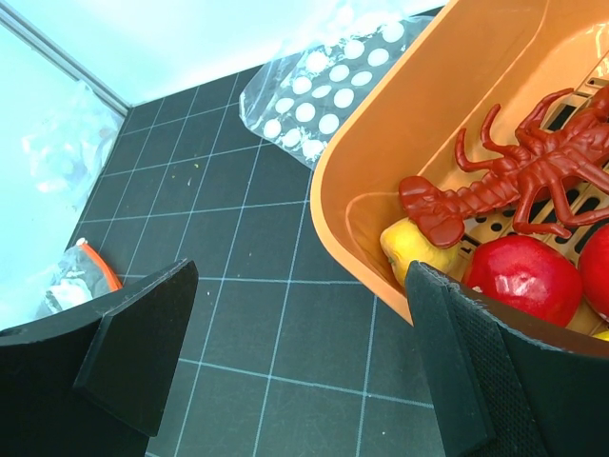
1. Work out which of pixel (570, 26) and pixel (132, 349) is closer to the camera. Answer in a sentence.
For pixel (570, 26) versus pixel (132, 349), closer to the camera is pixel (132, 349).
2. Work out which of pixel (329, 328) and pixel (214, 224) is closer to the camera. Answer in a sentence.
For pixel (329, 328) versus pixel (214, 224), closer to the camera is pixel (329, 328).
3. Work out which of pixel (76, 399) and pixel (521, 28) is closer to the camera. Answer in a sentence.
For pixel (76, 399) versus pixel (521, 28), closer to the camera is pixel (76, 399).
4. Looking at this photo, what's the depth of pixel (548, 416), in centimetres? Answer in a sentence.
From where the picture was taken, pixel (548, 416) is about 6.5 cm away.
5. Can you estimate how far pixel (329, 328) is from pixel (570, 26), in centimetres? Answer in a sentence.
The direct distance between pixel (570, 26) and pixel (329, 328) works out to 38.9 cm.
